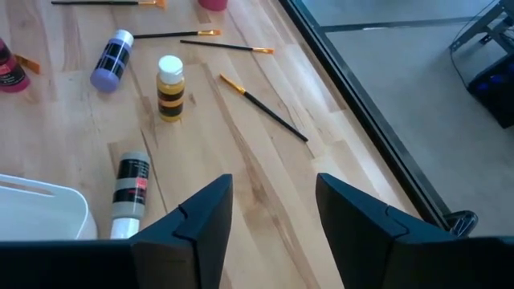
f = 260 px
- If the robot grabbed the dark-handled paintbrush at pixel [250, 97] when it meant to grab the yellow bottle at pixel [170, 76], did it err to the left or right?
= right
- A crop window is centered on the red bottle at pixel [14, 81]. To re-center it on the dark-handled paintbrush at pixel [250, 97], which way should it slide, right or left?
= right
